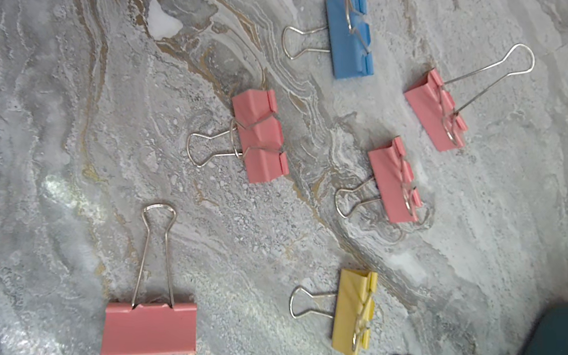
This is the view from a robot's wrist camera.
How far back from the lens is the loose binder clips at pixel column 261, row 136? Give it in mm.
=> It's about 197 mm away.
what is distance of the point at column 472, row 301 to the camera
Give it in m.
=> Estimated at 0.279 m.
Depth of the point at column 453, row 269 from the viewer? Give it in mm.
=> Depth: 272 mm.
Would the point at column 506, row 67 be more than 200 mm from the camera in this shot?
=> yes
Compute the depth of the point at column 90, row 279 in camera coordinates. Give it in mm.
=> That's 183 mm.
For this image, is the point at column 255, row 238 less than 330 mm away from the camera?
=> yes
